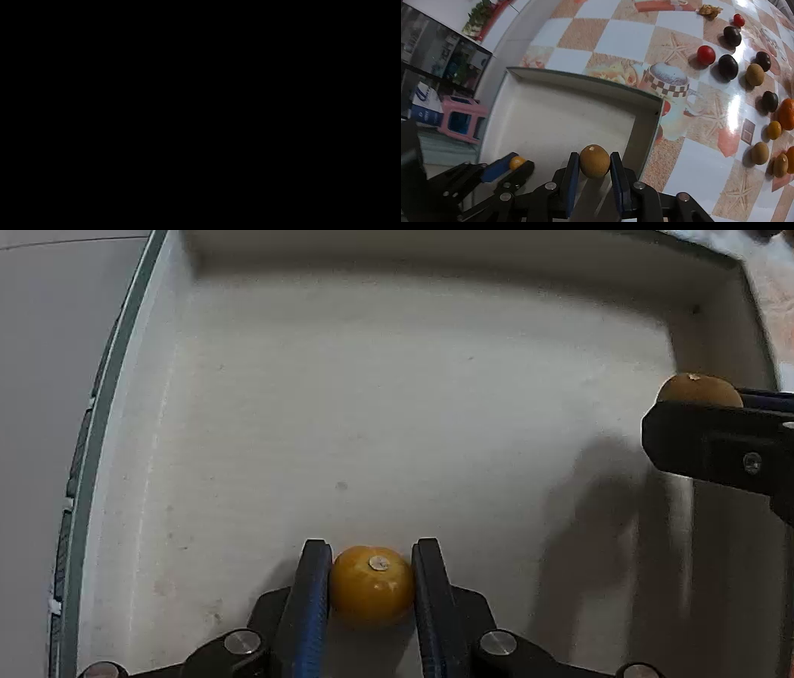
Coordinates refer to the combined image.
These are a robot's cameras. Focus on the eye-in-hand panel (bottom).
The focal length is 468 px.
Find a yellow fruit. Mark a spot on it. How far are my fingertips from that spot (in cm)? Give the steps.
Where the fingertips would meet: pixel (371, 555), depth: about 13.1 cm
Yellow fruit: pixel (373, 589), depth: about 10.7 cm
Ahead = object depth - fingertip depth = 10.7 - 13.1 = -2.4 cm
Right of the fingertips: about 0.0 cm
Down from the fingertips: about 0.2 cm
Straight-line distance = sqrt(ahead^2 + right^2 + down^2) = sqrt((-2.4)^2 + 0.0^2 + 0.2^2) = 2.4 cm
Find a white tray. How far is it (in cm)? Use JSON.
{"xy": [444, 385], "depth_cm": 14.8}
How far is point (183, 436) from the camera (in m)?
0.14
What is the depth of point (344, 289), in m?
0.16
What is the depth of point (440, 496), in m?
0.14
